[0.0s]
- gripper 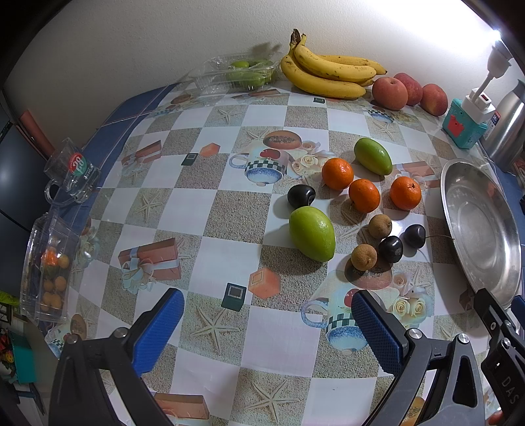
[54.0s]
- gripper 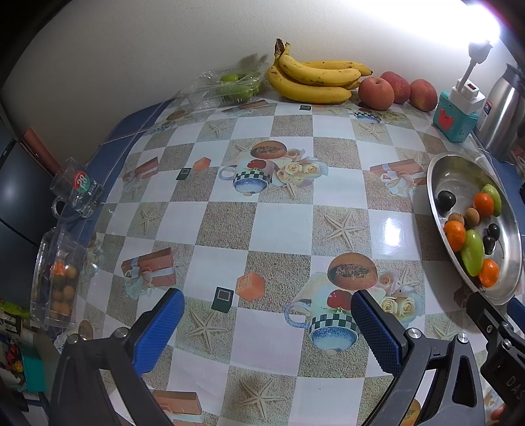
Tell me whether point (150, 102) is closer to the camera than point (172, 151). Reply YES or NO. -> NO
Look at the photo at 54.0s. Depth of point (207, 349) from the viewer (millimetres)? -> 171 mm or so.
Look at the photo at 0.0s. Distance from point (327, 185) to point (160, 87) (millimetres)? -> 581 mm or so.
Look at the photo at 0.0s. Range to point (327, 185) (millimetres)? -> It's 222 mm away.
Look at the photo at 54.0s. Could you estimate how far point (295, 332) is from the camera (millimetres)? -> 168 mm or so.
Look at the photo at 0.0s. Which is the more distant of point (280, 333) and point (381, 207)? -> Point (381, 207) lies farther out.
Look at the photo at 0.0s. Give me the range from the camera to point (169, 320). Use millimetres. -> 88 mm or so.
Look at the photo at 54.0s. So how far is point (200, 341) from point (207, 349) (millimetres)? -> Close to 11 mm.
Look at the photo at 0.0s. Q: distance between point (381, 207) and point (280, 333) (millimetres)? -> Close to 175 mm.
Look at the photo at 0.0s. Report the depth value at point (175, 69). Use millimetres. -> Point (175, 69) sits about 384 mm away.
